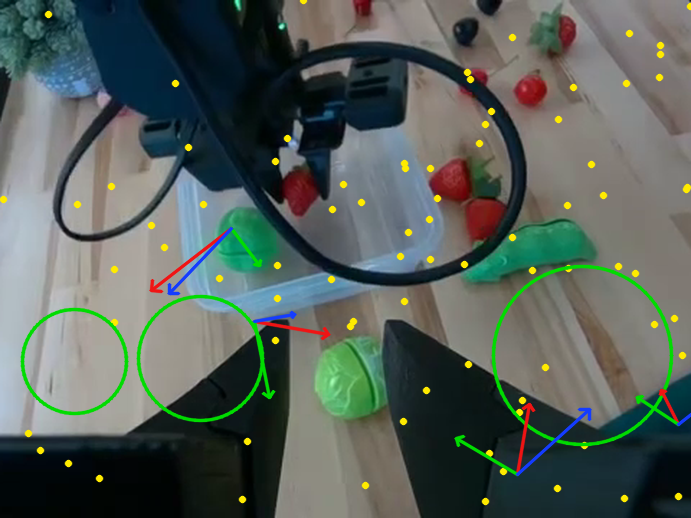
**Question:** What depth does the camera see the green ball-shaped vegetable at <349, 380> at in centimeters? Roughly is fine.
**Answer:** 29cm

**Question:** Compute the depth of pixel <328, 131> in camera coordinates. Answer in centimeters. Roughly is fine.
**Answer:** 26cm

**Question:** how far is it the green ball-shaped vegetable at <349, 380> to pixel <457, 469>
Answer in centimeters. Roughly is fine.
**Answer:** 23cm

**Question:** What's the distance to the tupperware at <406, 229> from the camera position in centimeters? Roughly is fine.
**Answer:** 38cm

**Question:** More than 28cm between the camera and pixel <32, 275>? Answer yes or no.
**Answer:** yes

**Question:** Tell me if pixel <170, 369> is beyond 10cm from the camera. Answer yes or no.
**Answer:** yes

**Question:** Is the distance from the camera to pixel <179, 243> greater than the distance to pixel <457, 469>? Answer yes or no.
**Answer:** yes

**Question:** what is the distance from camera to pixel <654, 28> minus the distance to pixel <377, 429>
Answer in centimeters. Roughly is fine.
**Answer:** 17cm

